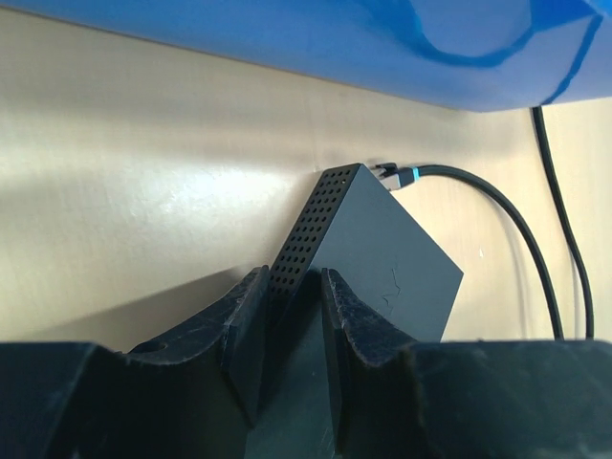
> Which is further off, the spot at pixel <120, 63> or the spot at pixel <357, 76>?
spot at pixel <357, 76>
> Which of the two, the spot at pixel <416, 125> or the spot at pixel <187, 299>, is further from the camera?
spot at pixel <416, 125>
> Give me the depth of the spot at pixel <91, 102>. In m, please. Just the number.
0.117
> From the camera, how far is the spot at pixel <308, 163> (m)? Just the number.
0.168
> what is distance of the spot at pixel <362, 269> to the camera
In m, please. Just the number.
0.162
